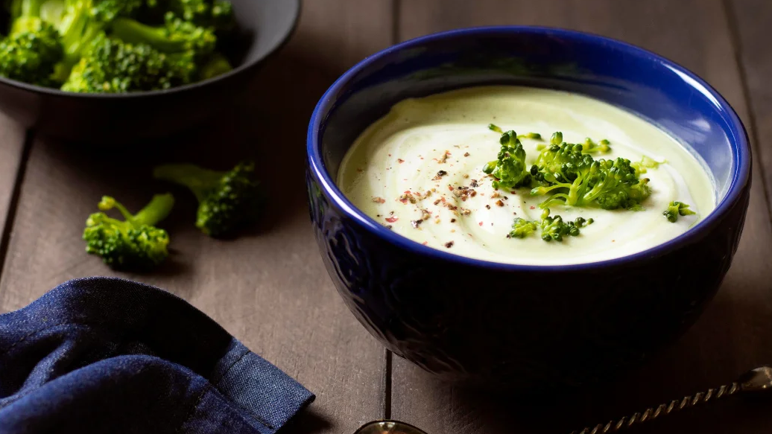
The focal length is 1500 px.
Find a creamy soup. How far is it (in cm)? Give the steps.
Pixel: (477, 214)
Edge pixels: (343, 164), (713, 190)
Span in the image = sqrt((713 - 343)**2 + (190 - 164)**2) = 371 px
Physical span ~ 12.5 cm
Distance from the camera = focal length * physical span / span in the image = 1500 * 12.5 / 371 = 50.5 cm
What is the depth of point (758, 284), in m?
0.551
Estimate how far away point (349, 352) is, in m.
0.525
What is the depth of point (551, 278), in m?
0.433
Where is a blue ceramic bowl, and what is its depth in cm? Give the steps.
Pixel: (457, 287)
Edge pixels: (314, 219), (744, 216)
Span in the image = sqrt((744 - 314)**2 + (219 - 216)**2) = 430 px
Physical span ~ 13.2 cm
Distance from the camera = focal length * physical span / span in the image = 1500 * 13.2 / 430 = 46.0 cm
